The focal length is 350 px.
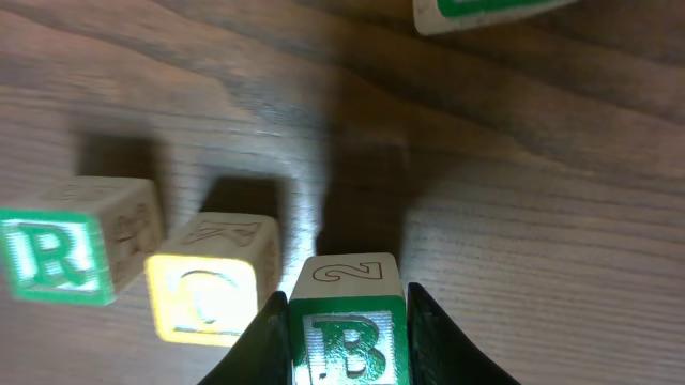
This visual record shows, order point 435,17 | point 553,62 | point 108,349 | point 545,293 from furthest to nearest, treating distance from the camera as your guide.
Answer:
point 108,349 → point 545,293 → point 553,62 → point 435,17

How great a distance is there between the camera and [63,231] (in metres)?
0.094

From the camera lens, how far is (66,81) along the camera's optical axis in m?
0.111

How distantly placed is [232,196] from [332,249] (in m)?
0.039

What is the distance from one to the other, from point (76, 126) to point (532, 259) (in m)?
0.162

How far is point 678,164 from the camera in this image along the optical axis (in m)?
0.106

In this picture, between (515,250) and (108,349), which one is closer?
(515,250)

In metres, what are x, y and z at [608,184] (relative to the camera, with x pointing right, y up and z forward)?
(0.086, 0.002, 0.110)

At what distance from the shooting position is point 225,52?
105 mm

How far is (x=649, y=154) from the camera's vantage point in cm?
10.6

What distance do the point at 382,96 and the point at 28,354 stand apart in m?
0.186

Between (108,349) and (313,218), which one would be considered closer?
(313,218)

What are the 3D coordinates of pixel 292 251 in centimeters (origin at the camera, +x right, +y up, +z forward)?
(-1.7, -2.2, 12.5)

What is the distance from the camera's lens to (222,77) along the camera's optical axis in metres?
0.107

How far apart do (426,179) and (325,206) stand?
35 mm

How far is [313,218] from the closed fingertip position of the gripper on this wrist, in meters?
0.037

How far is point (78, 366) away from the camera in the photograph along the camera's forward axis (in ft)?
0.496

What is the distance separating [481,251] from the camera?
120 millimetres

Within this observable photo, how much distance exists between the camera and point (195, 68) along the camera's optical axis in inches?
4.21

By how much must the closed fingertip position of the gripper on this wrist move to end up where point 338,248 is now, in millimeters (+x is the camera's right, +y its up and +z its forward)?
(0, 14, 29)

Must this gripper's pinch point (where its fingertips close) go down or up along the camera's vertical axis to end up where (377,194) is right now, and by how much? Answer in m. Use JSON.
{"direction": "up", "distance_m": 0.034}

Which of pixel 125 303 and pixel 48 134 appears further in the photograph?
pixel 125 303

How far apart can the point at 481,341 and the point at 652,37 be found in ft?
0.367

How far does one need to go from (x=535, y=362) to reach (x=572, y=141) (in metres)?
0.087

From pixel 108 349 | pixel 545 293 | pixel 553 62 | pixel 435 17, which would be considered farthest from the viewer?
pixel 108 349

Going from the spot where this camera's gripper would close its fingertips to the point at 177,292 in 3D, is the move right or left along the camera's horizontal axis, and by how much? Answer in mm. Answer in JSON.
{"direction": "left", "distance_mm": 46}

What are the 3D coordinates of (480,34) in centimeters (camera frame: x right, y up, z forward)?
(4.0, 4.5, 9.9)
